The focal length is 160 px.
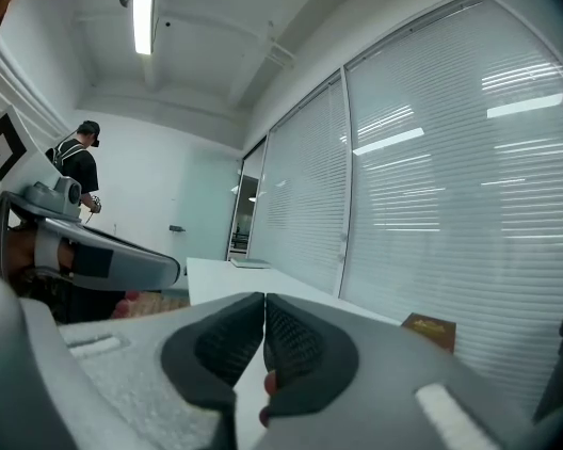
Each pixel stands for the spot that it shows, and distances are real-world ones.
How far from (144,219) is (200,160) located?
1.243 m

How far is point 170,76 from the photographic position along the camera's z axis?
1699 millimetres

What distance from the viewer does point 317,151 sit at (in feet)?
3.391

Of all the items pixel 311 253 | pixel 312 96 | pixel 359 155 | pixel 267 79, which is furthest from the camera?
pixel 267 79

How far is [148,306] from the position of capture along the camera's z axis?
5.212ft

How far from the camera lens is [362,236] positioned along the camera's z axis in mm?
693

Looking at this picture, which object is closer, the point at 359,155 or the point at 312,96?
the point at 359,155

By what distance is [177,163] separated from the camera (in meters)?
2.043

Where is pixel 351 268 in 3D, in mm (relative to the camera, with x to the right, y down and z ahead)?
(321, 200, 708)

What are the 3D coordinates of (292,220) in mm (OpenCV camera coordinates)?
(81, -34, 1145)

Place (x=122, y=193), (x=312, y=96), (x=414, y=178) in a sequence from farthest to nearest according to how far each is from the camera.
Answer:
(x=122, y=193) > (x=312, y=96) > (x=414, y=178)

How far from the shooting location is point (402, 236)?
1.792ft

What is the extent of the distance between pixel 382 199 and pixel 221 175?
2.346 m

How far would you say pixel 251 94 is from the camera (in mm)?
2271

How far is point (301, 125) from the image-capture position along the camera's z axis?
1.246m

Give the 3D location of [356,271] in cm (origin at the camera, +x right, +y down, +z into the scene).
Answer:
(33.7, 20.9, 68.5)

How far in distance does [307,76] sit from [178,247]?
269.5 cm

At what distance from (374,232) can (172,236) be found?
7.998ft

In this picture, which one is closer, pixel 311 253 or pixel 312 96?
pixel 311 253

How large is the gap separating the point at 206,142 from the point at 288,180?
188.5 cm

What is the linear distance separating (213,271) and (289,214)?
0.655 m

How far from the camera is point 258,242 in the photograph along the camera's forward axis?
1.516m
